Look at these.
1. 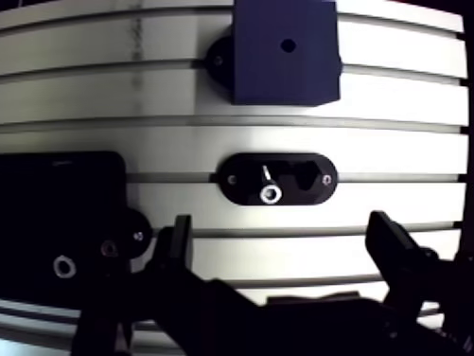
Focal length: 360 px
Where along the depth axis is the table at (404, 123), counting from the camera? Roughly 32.5 cm from the viewpoint.
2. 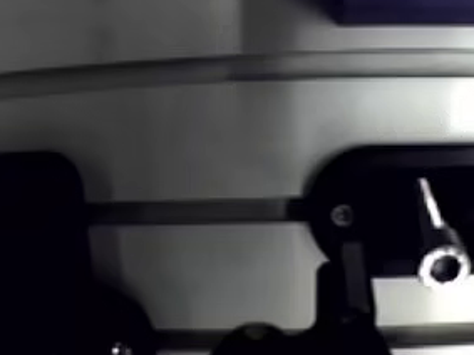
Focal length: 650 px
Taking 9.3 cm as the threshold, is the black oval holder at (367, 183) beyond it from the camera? Yes
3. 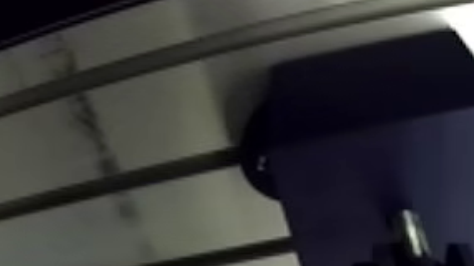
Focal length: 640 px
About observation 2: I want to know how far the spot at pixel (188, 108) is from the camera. I'd say 22.4 cm.
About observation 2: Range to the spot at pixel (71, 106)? 22.9 cm from the camera.
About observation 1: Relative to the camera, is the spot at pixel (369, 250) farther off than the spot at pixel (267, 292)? No
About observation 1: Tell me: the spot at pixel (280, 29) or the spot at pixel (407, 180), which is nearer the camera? Going with the spot at pixel (280, 29).
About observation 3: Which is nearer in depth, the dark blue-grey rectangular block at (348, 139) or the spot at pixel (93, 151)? The dark blue-grey rectangular block at (348, 139) is nearer.
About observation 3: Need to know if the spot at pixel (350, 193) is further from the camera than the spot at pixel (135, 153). No
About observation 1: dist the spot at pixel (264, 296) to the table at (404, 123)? Roughly 21.5 cm in a straight line.
